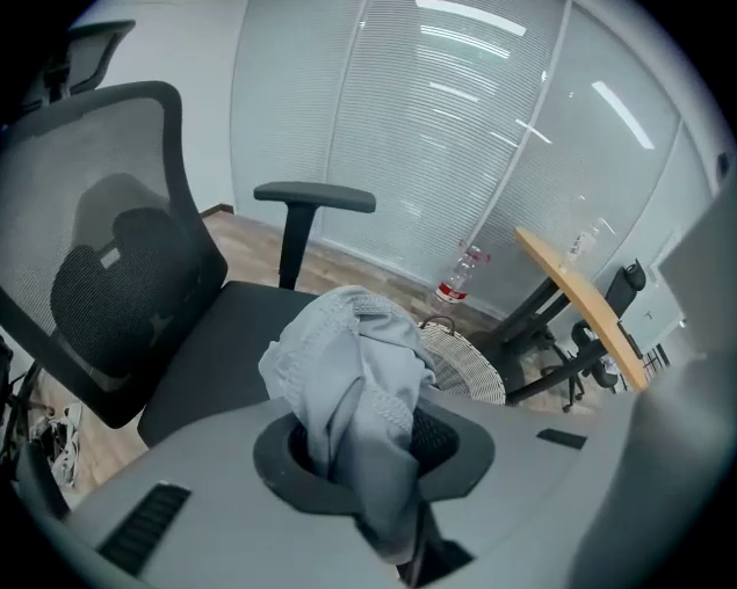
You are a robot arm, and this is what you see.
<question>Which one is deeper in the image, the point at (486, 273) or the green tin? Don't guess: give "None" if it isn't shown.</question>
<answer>None</answer>
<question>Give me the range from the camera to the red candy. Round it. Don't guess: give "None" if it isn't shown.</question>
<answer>None</answer>
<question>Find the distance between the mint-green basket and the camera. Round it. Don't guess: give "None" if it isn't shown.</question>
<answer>None</answer>
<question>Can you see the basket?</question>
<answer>Yes.</answer>
